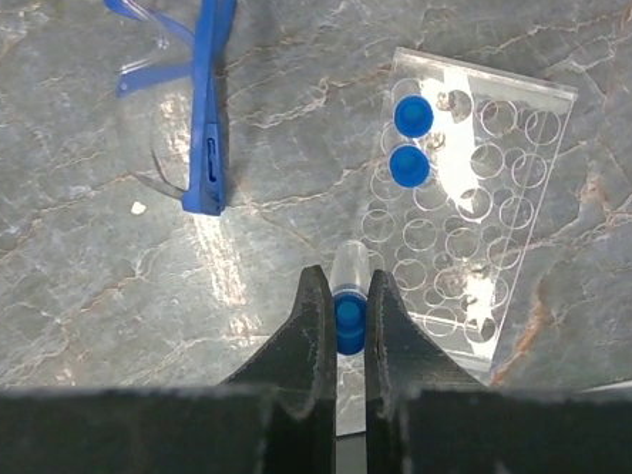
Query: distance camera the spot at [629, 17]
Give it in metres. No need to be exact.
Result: Roughly 0.23 metres
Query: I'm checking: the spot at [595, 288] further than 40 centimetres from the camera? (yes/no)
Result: No
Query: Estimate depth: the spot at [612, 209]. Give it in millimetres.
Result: Roughly 262 millimetres
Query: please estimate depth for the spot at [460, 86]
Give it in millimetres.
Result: Roughly 250 millimetres
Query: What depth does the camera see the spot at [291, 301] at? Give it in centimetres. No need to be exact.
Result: Roughly 29 centimetres
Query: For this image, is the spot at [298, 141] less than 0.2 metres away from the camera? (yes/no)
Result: No
